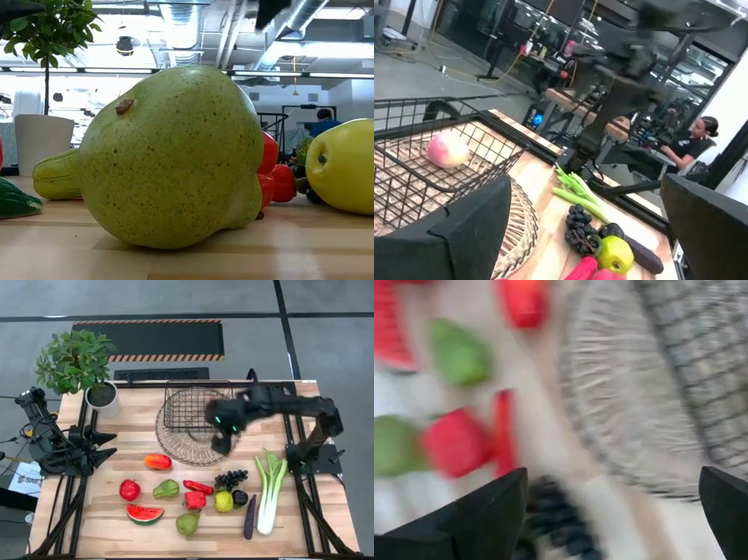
How far is the watermelon slice at <378, 323> in front of your fingers, counting only the gripper's forward direction?
A) 31 cm
B) 17 cm
C) 9 cm

A

how far left or right do the fingers have to go to be in line with the watermelon slice at <378, 323>
A) right 30 cm
B) left 30 cm

B

Identify whether the end effector should move up or down in the wrist image to point at the watermelon slice at <378, 323>.
A) down
B) up

B

